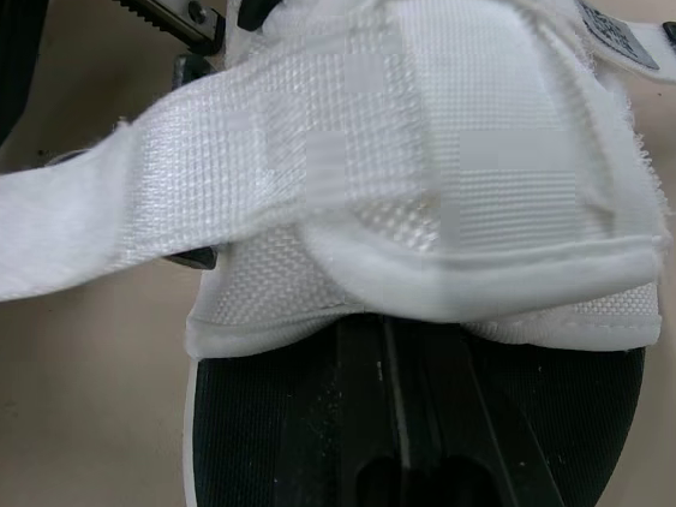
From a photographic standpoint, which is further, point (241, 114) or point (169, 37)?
point (169, 37)

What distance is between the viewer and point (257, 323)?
0.074 meters

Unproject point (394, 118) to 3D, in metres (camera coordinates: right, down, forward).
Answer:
(0.007, -0.018, 0.063)

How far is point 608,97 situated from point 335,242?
52mm

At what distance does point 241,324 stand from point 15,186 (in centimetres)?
4.2

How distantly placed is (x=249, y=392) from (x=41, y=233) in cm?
4.3

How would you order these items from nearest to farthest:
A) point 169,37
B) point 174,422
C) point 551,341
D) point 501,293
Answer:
point 501,293 < point 551,341 < point 174,422 < point 169,37

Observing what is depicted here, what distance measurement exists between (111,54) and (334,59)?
4.14 inches

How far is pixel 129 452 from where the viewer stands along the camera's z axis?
0.101 m

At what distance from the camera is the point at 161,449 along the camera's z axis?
0.102m

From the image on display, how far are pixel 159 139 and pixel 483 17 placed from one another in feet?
0.169

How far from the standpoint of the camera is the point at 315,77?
0.067 m

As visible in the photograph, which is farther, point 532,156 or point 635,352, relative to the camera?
point 635,352

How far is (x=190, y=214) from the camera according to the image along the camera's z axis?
0.066m

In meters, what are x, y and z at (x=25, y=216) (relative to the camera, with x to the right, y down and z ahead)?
(-0.047, -0.005, 0.071)

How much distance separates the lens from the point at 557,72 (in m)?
0.072

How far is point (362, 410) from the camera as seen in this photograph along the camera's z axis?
0.059 metres

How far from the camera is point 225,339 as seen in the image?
77 millimetres

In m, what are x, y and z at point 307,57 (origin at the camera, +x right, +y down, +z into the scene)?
(-0.004, -0.028, 0.068)

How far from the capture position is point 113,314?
114mm

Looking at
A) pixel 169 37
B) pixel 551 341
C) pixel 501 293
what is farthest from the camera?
pixel 169 37

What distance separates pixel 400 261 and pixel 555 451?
0.189ft

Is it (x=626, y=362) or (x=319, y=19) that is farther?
(x=626, y=362)
